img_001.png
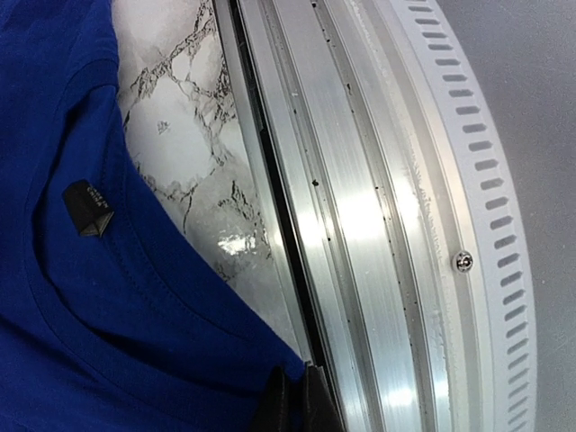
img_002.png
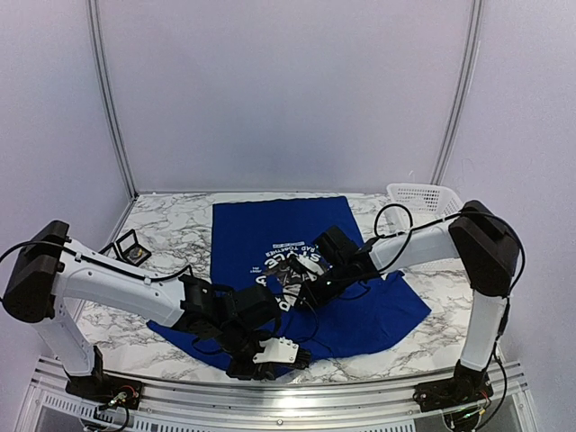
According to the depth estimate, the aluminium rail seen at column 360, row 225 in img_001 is 13.3 centimetres from the camera.
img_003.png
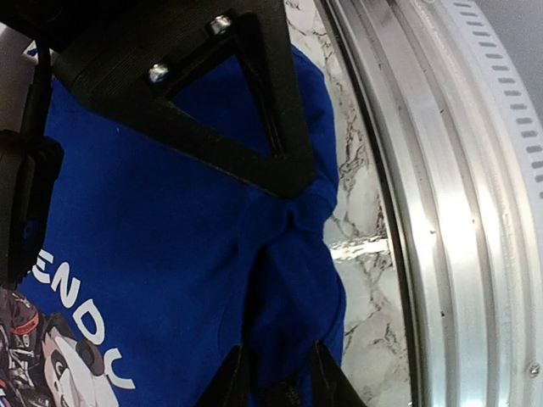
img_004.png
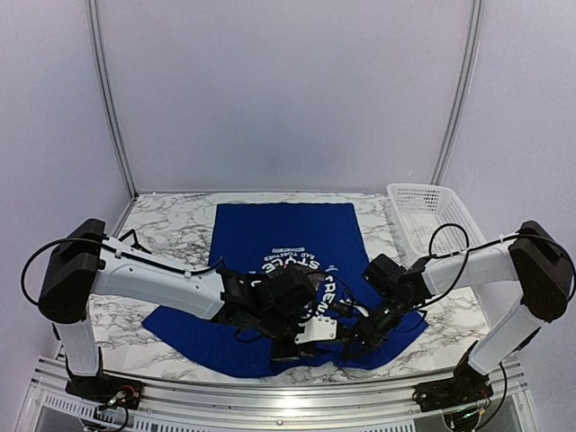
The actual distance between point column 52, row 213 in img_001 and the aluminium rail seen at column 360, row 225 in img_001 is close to 15.3 centimetres.
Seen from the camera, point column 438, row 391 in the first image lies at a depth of 12.9 centimetres.
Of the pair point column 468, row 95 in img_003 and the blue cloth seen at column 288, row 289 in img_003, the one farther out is point column 468, row 95 in img_003.
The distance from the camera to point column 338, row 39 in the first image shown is 14.1 centimetres.
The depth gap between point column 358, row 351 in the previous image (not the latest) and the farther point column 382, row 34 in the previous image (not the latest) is 3.0 centimetres.
